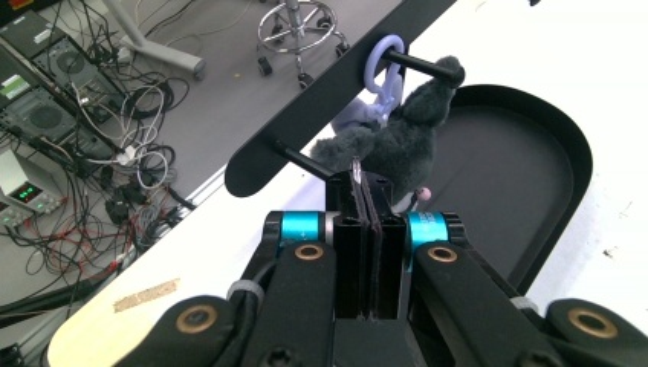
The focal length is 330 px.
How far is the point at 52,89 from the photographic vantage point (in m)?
1.046

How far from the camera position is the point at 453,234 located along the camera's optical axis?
8.2 cm

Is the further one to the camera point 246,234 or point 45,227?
point 45,227

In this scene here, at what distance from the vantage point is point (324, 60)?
1.337 m

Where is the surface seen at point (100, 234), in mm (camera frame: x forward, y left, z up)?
(1107, 751, -179)

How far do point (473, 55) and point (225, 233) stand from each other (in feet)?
1.132

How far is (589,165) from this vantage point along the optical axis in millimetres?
275

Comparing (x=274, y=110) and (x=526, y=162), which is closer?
(x=526, y=162)

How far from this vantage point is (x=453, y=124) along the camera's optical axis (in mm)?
341

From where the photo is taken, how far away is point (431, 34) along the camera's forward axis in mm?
424

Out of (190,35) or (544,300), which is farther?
(190,35)

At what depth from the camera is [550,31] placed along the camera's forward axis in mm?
389

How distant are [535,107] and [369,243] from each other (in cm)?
31.6

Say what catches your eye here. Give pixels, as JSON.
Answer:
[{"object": "lilac ring", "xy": [381, 69]}]

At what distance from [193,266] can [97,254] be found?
0.976 m

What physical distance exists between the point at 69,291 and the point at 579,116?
1229 mm

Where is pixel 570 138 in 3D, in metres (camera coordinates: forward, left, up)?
(0.297, -0.224, 0.039)

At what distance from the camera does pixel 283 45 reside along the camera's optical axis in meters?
1.415
